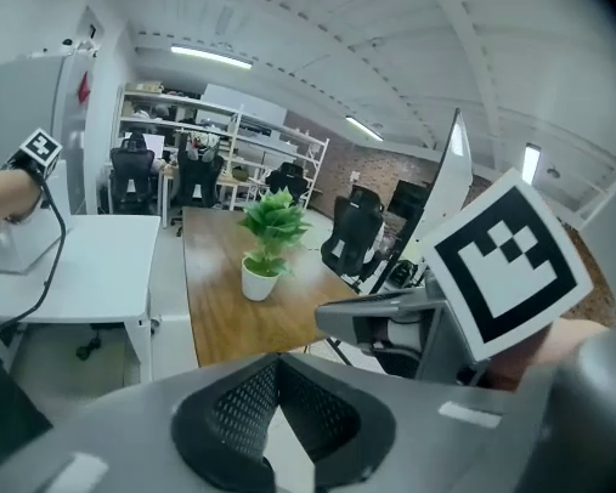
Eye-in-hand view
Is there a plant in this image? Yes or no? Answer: Yes.
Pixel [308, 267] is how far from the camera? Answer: Approx. 0.79 metres.
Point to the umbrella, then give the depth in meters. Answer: Umbrella not visible.
